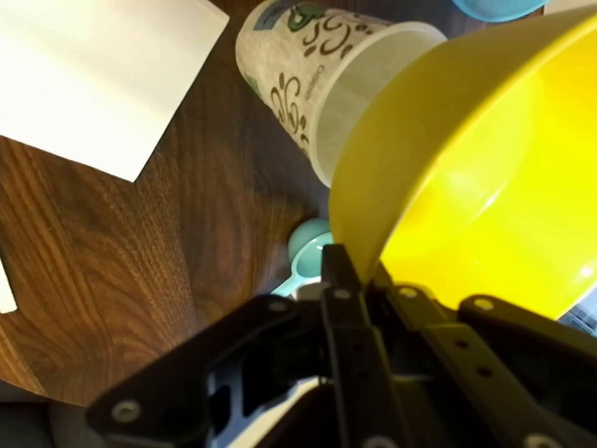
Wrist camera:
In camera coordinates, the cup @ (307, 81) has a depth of 22 cm.
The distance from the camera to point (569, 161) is 23 cm.
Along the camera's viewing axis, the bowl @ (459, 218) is 26 cm out.
